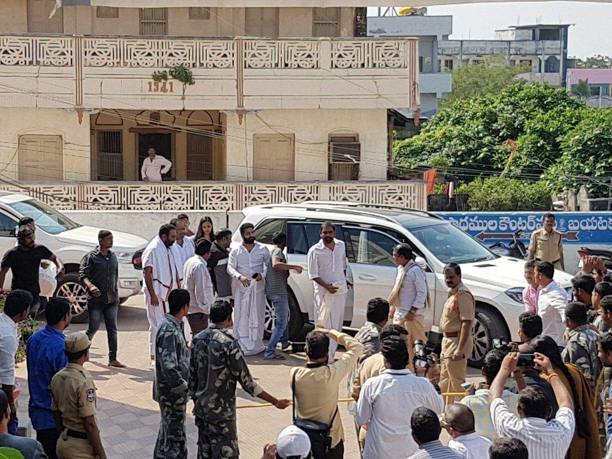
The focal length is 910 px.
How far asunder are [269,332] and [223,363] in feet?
19.1

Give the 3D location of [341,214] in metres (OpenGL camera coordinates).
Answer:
(0.48, 0.20, -12.18)

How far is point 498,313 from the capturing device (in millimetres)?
11031

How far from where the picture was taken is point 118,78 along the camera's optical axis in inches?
854

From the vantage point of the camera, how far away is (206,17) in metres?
23.5

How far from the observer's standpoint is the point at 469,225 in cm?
1781

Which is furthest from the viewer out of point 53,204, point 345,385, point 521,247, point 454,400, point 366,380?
point 53,204

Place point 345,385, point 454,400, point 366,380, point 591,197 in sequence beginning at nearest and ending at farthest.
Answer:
point 366,380 → point 454,400 → point 345,385 → point 591,197

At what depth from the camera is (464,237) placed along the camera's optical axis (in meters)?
12.4

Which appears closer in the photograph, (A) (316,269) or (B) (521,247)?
(A) (316,269)

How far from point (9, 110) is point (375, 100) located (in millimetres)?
9000

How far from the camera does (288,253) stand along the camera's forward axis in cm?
1238

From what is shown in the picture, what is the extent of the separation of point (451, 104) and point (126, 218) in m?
55.9

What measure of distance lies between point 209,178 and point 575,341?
19368mm

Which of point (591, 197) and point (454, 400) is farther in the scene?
point (591, 197)

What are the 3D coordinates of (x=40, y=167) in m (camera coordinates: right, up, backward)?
(-6.67, 1.57, -22.72)

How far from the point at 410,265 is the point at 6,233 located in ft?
22.4

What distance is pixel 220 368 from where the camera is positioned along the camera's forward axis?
6.50m

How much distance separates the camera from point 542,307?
8883 mm

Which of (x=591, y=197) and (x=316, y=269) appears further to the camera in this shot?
(x=591, y=197)

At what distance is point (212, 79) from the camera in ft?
72.1

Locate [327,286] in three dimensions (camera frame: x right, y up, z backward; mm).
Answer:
(262, -687, -10930)

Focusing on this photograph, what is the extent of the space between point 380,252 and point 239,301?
194cm
